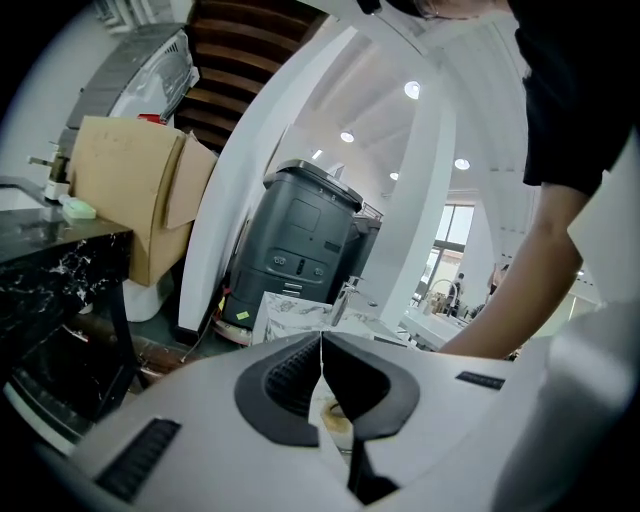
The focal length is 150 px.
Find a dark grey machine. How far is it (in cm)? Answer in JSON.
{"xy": [301, 245], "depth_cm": 75.0}
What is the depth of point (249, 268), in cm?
69.7
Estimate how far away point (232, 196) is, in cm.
58.9
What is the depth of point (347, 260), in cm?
120.6
